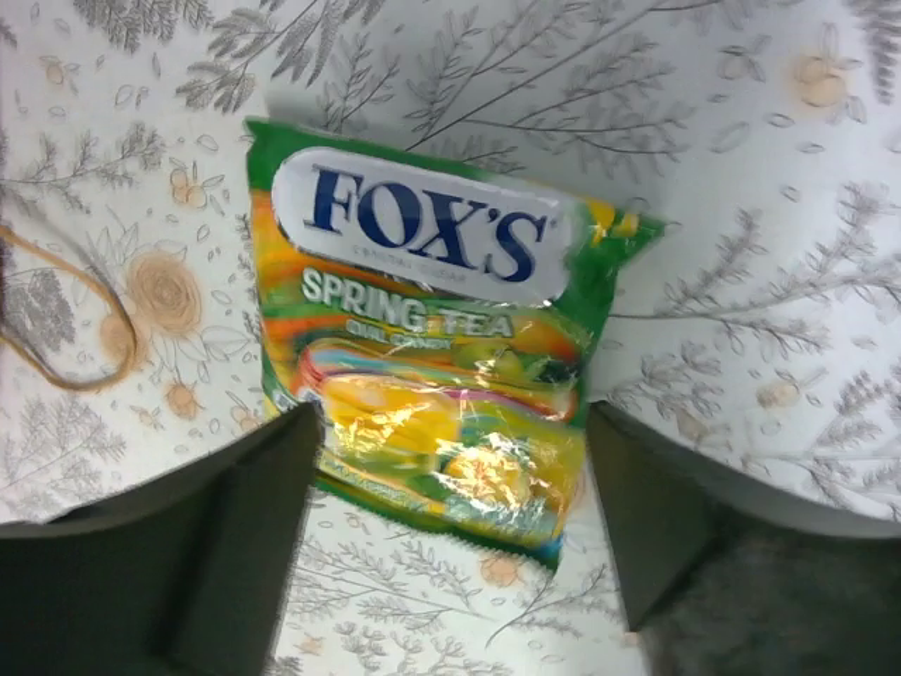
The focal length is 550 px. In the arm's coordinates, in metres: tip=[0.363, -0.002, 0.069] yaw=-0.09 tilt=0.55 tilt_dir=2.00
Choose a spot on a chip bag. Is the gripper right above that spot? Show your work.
Chip bag: pixel (437, 292)
Spot straight below the gripper: (483, 364)
Offset right in the image ~ -0.013 m
Offset up in the image ~ 0.024 m
Image right, in the arm's axes = (cos(yaw), sin(yaw)) = (cos(-0.09), sin(-0.09)) = (0.996, -0.090)
Image up, in the arm's axes = (-sin(yaw), cos(yaw)) = (0.090, 0.996)
Move = offset right * image right + offset up * image up = -0.013 * (0.996, -0.090) + 0.024 * (0.090, 0.996) = (-0.011, 0.025) m
Goal = tip + move = (0.363, -0.002) + (-0.011, 0.025) = (0.352, 0.023) m
Length of the move = sqrt((-0.011)**2 + 0.025**2) = 0.027 m
Lined up (within 0.02 m)? 0.027 >= 0.02, so no
